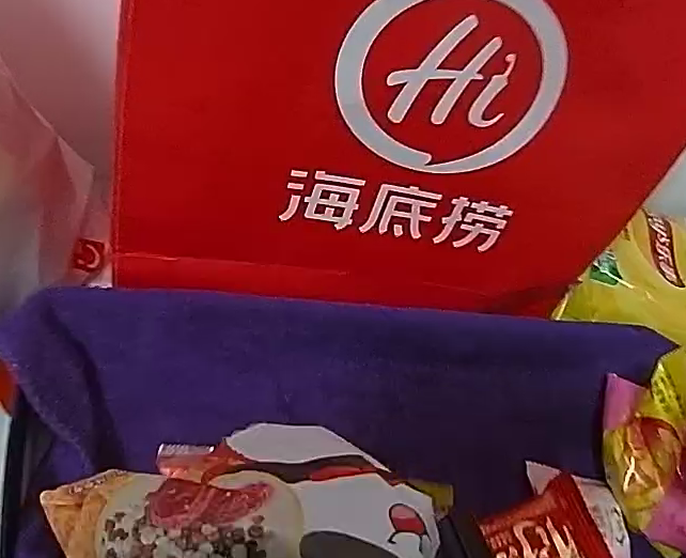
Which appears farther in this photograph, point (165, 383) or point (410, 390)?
point (410, 390)

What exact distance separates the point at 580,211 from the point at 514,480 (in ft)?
0.424

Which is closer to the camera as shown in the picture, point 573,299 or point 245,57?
point 245,57

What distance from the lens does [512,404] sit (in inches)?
12.76

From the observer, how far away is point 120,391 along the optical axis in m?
0.263

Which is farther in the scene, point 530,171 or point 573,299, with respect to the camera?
point 573,299

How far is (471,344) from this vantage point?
318 millimetres

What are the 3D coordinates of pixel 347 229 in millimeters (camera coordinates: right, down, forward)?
(2, -20, 269)

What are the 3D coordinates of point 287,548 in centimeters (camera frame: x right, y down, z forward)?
(-0.7, 3.4, 7.7)

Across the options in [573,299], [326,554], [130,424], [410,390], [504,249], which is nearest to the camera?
[326,554]

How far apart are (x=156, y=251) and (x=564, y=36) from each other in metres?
0.179

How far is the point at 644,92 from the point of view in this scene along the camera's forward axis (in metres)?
0.229

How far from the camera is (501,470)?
0.297 m

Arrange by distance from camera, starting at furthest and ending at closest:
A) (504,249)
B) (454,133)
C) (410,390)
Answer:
(410,390) → (504,249) → (454,133)

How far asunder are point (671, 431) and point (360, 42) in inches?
8.18

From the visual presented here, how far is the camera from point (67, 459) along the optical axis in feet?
0.738

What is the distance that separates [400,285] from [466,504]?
0.103 m

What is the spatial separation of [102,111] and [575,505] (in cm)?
29.8

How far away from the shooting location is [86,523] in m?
0.081

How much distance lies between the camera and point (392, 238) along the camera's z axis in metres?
0.275

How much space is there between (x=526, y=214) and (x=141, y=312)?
166 millimetres

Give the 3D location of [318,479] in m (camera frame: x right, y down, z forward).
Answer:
(-0.003, 0.029, 0.091)

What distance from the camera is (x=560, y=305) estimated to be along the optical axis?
0.344 m
